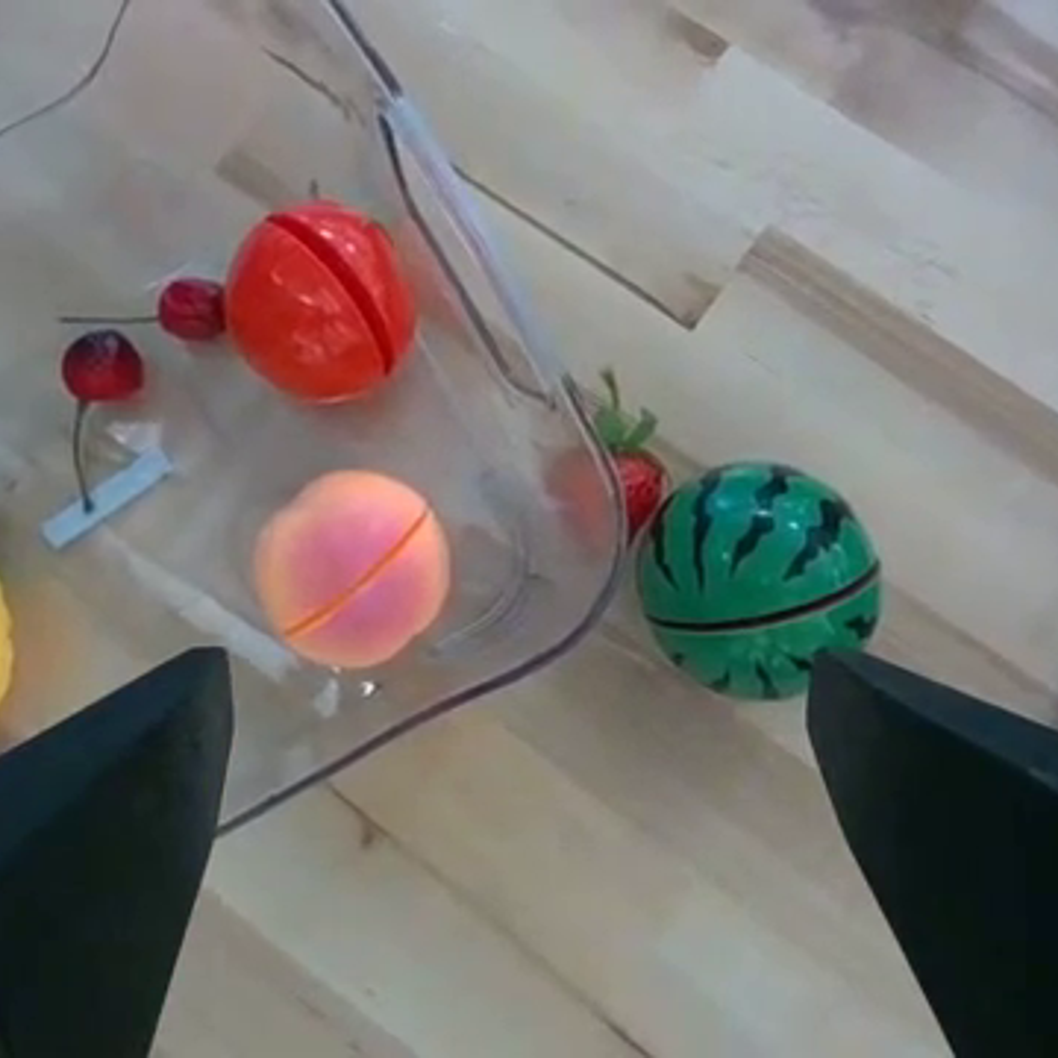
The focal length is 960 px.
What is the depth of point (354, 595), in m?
0.25
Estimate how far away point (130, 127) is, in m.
0.31
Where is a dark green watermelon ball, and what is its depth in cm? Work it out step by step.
Position in the image: (759, 562)
Edges: (664, 648), (847, 509)
Span in pixels = √((847 - 664)² + (648 - 509)²) = 230 px
Actual span ≈ 5.7 cm
Depth = focal length × actual span / span in pixels = 960 × 5.7 / 230 = 23.8 cm
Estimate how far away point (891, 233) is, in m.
0.30
